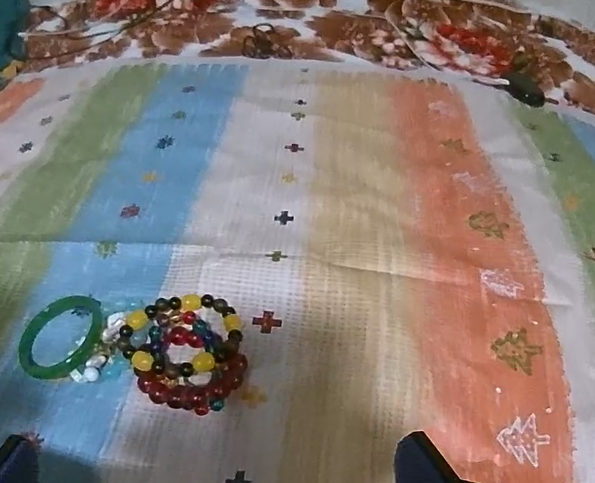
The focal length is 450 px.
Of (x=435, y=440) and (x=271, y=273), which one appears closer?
(x=435, y=440)

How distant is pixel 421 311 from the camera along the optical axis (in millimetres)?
322

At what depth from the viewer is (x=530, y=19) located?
2.569 feet

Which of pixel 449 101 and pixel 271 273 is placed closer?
pixel 271 273

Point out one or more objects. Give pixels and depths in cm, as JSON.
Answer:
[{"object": "pale beads", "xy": [90, 372], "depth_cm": 26.6}]

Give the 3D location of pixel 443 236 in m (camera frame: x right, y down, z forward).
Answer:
(0.129, -0.008, 0.383)

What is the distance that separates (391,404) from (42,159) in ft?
1.49

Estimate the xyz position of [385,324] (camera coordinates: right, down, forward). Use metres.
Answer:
(0.063, 0.056, 0.311)

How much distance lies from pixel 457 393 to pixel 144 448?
0.21 metres

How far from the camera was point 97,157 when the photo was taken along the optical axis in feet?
1.52

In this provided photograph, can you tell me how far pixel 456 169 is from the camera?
1.530 ft

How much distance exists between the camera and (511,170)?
18.86 inches

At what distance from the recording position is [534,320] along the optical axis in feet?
1.06

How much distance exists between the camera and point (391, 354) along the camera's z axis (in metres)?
0.29

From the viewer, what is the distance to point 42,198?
41.2 centimetres

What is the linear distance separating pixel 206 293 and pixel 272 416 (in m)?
0.11

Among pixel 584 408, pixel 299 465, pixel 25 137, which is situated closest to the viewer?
pixel 299 465

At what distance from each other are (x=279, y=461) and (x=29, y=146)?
0.48 m
